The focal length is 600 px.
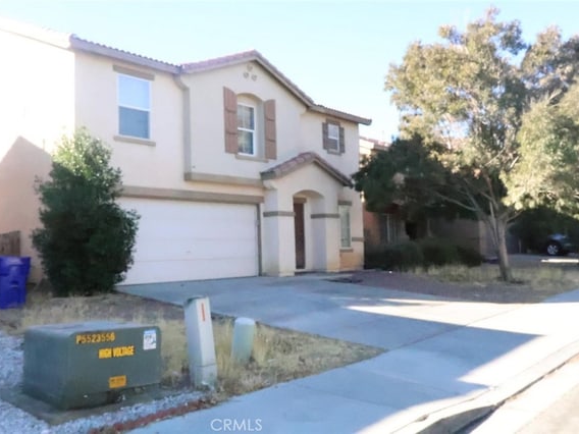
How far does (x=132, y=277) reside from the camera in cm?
1415

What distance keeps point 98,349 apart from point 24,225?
982 centimetres

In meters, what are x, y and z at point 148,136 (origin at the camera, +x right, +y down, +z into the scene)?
(-3.41, -1.96, 14.64)

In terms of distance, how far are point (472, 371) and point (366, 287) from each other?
283 inches

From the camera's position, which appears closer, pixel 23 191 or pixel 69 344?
pixel 69 344

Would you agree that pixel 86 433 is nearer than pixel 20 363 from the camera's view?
Yes

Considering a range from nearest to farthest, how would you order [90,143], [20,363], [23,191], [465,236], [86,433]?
[86,433]
[20,363]
[90,143]
[23,191]
[465,236]

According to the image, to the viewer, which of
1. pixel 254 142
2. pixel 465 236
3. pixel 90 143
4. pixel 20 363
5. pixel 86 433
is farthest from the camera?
pixel 465 236

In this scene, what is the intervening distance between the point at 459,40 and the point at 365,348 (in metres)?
10.7

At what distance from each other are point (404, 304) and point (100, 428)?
837 centimetres

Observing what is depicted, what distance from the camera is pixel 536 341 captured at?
9563mm

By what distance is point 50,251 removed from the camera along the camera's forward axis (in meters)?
12.3

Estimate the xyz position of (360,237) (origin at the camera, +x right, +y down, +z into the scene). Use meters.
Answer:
(2.45, 0.72, 20.75)

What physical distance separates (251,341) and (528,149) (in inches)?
369

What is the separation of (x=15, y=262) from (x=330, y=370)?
7.32 metres

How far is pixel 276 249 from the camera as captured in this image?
17153 mm

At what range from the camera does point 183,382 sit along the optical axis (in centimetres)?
683

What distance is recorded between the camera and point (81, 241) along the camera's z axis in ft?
40.3

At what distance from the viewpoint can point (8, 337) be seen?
902cm

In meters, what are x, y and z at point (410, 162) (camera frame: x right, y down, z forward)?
(3.40, -1.53, 16.84)

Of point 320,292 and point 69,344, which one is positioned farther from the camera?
point 320,292

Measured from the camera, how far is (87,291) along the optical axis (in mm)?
12305

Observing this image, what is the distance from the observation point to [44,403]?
19.7ft
